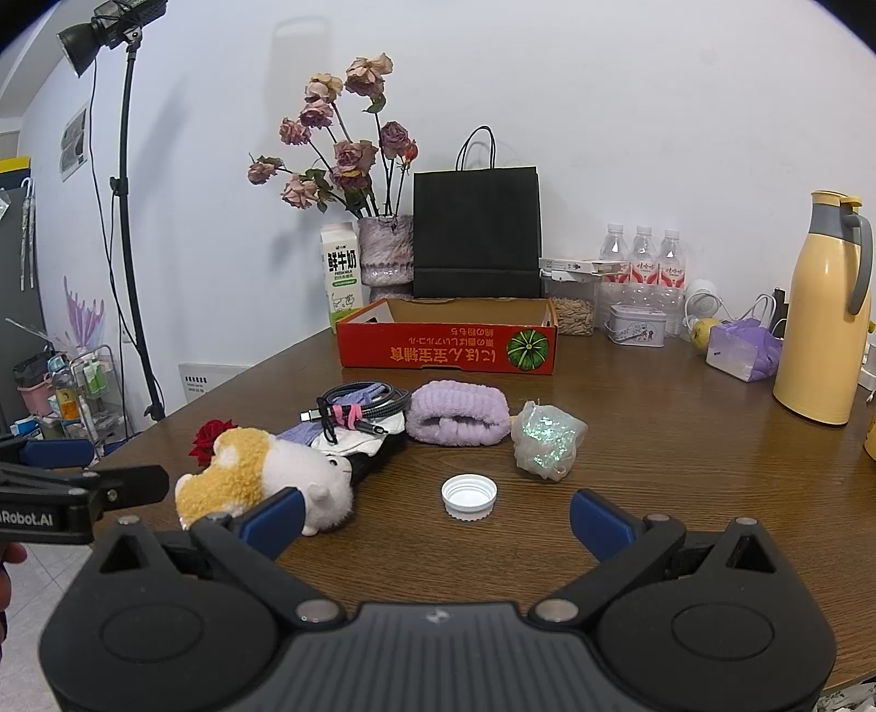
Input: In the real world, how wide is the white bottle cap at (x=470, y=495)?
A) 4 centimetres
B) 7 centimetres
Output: A
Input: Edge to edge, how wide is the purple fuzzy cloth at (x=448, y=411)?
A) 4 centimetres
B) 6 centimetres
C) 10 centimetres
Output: B
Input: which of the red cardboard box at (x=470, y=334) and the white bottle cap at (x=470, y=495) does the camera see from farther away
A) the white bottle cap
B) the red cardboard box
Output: B
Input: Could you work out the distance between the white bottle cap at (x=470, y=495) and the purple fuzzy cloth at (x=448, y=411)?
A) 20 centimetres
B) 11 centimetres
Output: B
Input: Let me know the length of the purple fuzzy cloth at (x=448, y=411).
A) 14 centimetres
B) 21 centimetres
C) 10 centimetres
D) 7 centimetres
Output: C
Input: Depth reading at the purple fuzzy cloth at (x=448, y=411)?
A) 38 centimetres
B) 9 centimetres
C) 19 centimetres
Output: A
